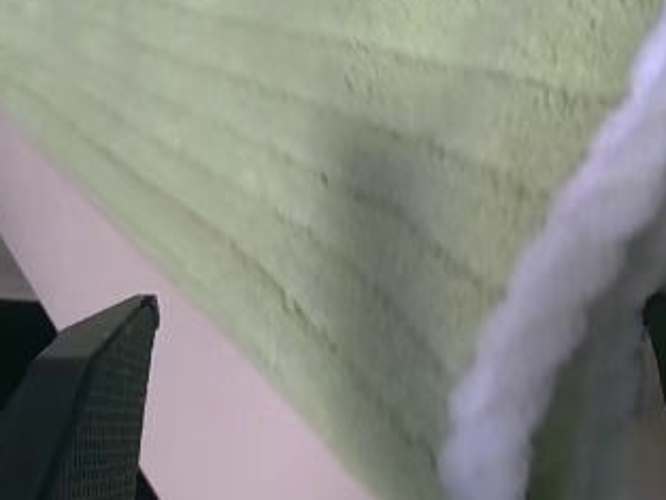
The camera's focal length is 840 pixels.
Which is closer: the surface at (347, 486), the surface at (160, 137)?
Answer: The surface at (347, 486).
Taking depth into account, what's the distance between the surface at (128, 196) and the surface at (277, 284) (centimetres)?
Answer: 9.2cm.
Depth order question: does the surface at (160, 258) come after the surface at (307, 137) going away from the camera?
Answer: Yes.
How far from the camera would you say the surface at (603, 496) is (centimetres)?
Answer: 14.2cm.
